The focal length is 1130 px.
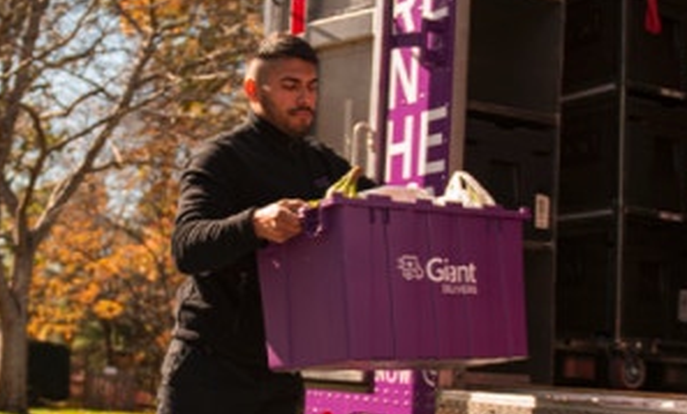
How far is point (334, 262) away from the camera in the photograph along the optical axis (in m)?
3.03

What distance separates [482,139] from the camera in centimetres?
470

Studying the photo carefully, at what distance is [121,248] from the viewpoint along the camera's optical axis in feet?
96.3

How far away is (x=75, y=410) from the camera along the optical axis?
76.1 ft

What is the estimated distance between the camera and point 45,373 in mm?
24742

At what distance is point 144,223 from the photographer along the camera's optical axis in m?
26.8

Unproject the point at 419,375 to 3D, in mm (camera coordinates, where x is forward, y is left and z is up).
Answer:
(4079, -277, -614)

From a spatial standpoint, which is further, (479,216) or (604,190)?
(604,190)

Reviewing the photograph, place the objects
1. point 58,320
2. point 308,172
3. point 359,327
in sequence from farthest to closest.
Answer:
1. point 58,320
2. point 308,172
3. point 359,327

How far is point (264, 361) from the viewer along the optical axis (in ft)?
11.1

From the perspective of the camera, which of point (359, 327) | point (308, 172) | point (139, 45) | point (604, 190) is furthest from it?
point (139, 45)

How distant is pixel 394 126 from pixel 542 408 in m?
1.24

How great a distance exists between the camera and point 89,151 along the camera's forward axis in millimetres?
15148

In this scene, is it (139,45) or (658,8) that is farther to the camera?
(139,45)

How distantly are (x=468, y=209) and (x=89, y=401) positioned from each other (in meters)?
23.8

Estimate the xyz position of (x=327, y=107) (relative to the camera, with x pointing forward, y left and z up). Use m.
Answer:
(4.65, 0.07, 0.41)

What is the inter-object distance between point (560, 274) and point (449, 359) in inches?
101

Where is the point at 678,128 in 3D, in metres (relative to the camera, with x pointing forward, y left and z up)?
(5.65, -1.65, 0.38)

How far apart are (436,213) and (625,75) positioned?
253cm

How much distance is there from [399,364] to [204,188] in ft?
2.55

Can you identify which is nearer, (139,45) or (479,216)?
(479,216)

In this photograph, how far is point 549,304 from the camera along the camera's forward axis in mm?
4701

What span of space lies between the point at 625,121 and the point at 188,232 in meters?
2.87
